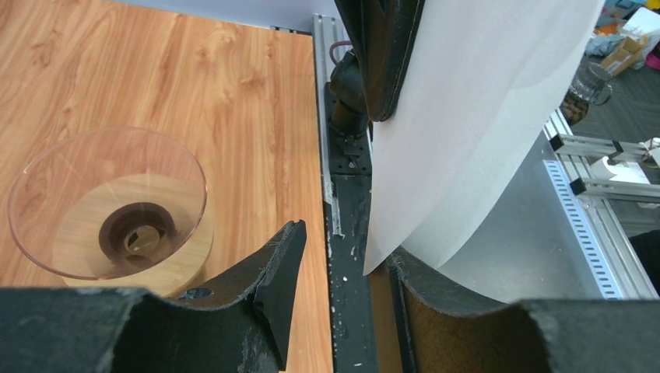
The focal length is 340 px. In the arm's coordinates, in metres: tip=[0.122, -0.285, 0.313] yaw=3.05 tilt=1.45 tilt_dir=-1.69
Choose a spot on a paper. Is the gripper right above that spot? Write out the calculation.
Paper: pixel (496, 57)
Spot straight below the gripper: (279, 333)
Error right in the image ~ 0.025 m
Error up in the image ~ 0.011 m
Image right, in the arm's axes = (cos(yaw), sin(yaw)) = (cos(3.05), sin(3.05)) = (-0.996, 0.091)
Image up, in the arm's axes = (-sin(yaw), cos(yaw)) = (-0.091, -0.996)
Move = error right * image right + error up * image up = 0.025 * (-0.996, 0.091) + 0.011 * (-0.091, -0.996) = (-0.026, -0.009) m
Goal = tip + move = (0.122, -0.285) + (-0.026, -0.009) = (0.096, -0.294) m
Distance to move = sqrt((-0.026)**2 + (-0.009)**2) = 0.028 m
Lined up (within 0.02 m)? 0.028 >= 0.02, so no
